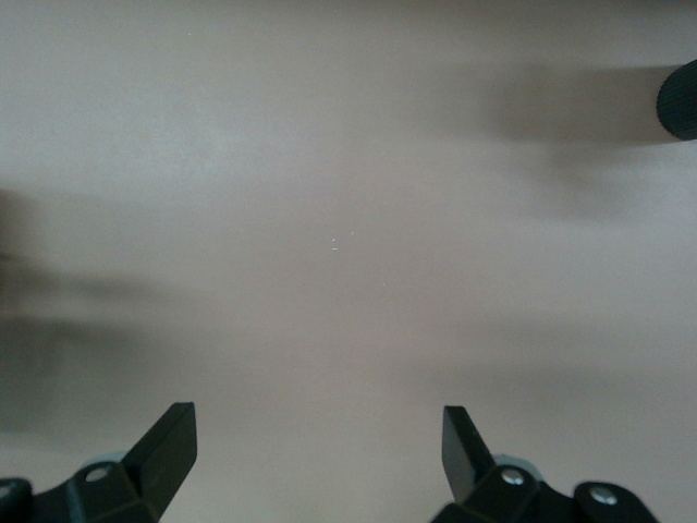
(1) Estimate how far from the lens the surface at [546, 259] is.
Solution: 57.5 cm.
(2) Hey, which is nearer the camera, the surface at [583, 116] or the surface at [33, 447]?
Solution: The surface at [583, 116].
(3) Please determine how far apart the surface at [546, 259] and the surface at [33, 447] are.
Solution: 80.8 cm.
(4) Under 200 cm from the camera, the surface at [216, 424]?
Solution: Yep.
